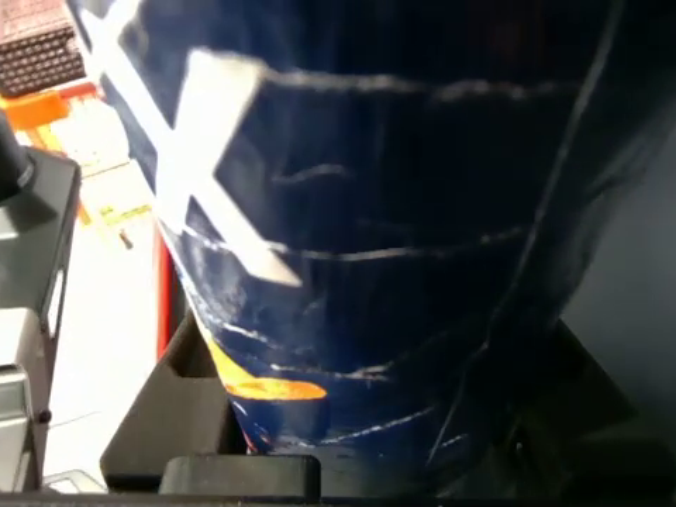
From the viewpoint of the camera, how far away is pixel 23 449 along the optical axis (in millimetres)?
312

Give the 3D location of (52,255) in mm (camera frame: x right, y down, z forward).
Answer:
(-248, 2, 393)

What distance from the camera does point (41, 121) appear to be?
597mm

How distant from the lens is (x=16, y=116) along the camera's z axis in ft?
1.906

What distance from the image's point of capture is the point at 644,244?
0.213 meters

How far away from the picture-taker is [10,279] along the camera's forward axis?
36.7 centimetres

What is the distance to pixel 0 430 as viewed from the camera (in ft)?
1.025

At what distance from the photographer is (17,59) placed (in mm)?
538

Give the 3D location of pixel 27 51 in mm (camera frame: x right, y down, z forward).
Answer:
(-369, -240, 535)

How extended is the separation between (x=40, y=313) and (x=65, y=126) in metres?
0.369

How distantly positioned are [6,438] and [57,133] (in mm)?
451

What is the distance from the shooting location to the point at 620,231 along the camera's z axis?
222 mm

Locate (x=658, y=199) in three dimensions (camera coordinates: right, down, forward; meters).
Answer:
(0.159, -0.027, 0.231)

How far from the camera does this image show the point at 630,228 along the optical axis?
0.222 m

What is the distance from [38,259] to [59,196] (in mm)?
78

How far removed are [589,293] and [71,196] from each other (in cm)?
44.9
